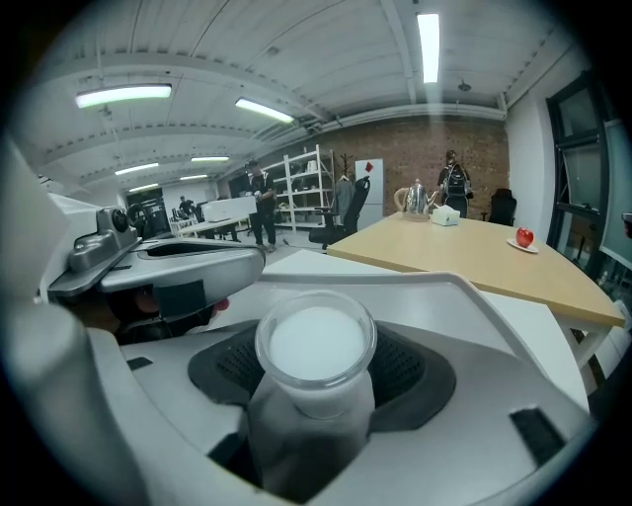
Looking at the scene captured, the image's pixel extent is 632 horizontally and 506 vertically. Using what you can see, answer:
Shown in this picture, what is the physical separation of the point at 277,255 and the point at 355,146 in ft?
9.718

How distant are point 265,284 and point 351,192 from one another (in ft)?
9.965

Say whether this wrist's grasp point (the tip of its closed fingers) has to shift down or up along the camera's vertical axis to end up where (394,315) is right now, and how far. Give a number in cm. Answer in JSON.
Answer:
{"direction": "down", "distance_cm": 2.9}

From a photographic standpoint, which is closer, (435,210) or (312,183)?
(435,210)

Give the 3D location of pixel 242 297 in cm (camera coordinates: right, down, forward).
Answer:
(-11.8, 7.7, 21.9)

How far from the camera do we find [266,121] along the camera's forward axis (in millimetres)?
2817

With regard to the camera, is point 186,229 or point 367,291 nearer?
point 367,291

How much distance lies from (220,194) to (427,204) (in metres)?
7.026

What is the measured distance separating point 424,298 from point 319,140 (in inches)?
168.86

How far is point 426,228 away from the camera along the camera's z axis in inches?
23.54

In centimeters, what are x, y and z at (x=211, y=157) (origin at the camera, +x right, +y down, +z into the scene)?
(-316.0, -279.2, 357.7)

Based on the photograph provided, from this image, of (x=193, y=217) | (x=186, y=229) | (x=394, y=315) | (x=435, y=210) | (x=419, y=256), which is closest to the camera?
(x=394, y=315)

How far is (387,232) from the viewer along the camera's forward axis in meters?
0.574

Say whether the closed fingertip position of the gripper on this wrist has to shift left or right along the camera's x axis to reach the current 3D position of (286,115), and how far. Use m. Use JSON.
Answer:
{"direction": "left", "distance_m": 0.526}

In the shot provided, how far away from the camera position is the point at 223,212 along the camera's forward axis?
5.560 feet

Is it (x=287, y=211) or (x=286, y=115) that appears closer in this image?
(x=286, y=115)

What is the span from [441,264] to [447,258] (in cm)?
5.3

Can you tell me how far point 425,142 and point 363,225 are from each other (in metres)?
2.146

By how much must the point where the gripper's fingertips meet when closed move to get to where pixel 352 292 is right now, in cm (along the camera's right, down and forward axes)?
(6.1, 1.1, 11.0)

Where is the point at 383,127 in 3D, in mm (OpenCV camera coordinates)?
(1439, -2591, 2509)

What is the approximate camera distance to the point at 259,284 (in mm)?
253

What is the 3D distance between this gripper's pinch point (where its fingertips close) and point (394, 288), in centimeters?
16.7

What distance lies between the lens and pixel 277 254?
8.388 feet

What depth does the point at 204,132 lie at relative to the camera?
240.8cm

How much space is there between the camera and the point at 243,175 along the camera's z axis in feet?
11.475

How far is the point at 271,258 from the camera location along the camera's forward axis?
7.873ft

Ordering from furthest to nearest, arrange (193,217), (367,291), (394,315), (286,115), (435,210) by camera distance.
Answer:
(193,217) > (286,115) > (435,210) > (367,291) > (394,315)
